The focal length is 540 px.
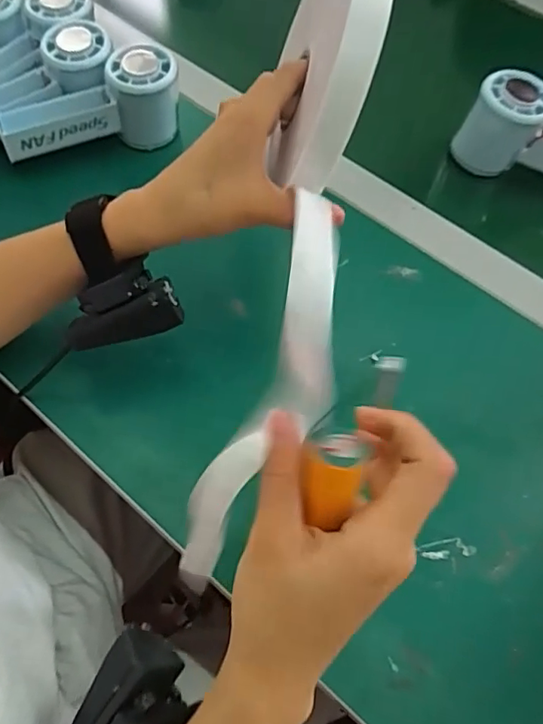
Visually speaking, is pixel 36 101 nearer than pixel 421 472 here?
No

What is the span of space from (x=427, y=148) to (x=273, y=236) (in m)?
0.521

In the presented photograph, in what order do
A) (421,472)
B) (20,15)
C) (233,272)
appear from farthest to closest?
(20,15), (233,272), (421,472)

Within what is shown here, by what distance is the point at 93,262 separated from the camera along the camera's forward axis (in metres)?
0.319

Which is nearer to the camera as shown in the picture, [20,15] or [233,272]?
[233,272]

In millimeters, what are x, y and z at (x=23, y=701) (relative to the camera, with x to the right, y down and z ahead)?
(-116, 159, 221)

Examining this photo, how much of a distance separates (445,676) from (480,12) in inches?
27.33

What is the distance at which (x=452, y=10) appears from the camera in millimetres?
699

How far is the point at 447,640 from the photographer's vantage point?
0.314 m

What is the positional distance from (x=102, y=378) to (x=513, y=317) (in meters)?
0.307

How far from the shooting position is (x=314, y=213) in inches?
11.16

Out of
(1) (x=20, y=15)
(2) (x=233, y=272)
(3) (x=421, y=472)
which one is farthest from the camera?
(1) (x=20, y=15)

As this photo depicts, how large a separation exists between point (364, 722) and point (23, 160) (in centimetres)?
47.6

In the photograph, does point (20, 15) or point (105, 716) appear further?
point (20, 15)

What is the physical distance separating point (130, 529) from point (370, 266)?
32.3 cm

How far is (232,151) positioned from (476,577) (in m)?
0.285

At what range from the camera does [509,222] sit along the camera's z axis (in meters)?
0.560

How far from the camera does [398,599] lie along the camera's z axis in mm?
324

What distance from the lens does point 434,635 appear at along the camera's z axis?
1.032 feet

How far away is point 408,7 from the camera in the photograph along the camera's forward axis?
70.8 centimetres

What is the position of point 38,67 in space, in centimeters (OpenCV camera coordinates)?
(-20.0, -24.1, 45.7)

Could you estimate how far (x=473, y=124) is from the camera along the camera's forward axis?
0.495 m

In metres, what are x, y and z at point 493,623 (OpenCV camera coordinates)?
(0.126, 0.156, 0.320)
